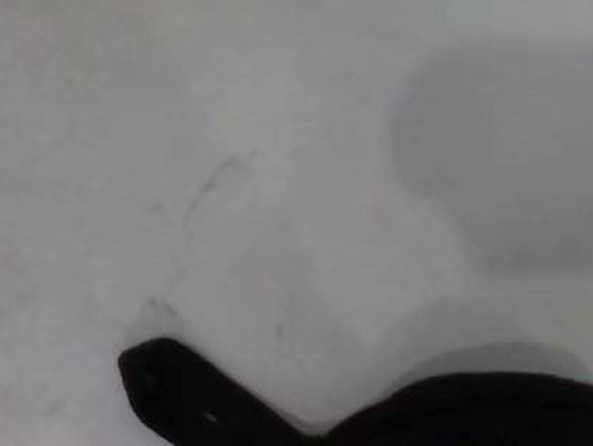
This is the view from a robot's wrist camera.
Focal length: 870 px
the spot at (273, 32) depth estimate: 8 inches.
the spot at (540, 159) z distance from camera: 8 inches.
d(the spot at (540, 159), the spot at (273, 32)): 3 inches.
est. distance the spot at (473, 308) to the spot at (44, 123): 4 inches.
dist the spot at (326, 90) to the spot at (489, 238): 2 inches.
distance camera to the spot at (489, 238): 8 inches.
